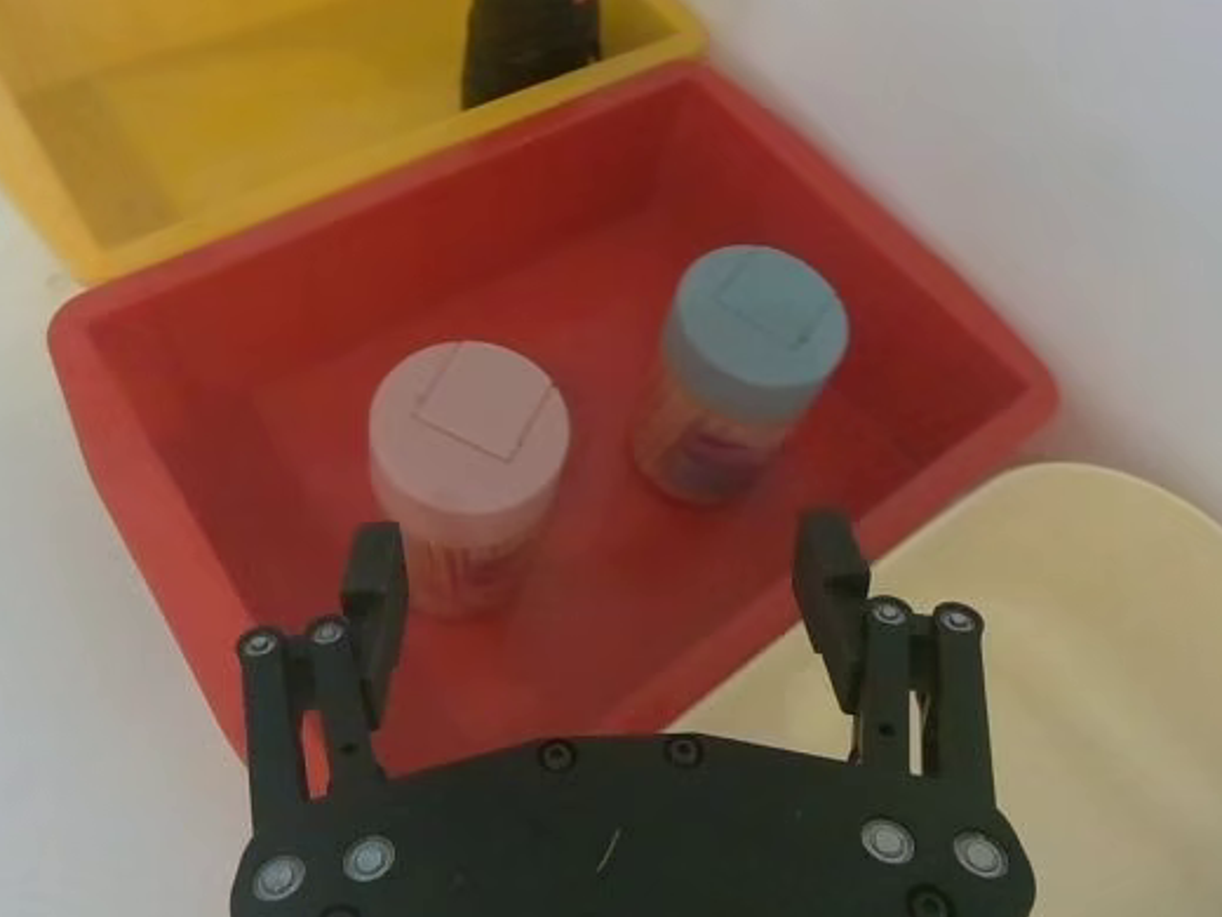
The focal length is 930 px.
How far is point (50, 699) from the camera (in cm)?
25.9
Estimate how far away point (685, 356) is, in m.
0.254
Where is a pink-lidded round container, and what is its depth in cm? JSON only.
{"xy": [468, 417], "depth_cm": 22.6}
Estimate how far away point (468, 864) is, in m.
0.104
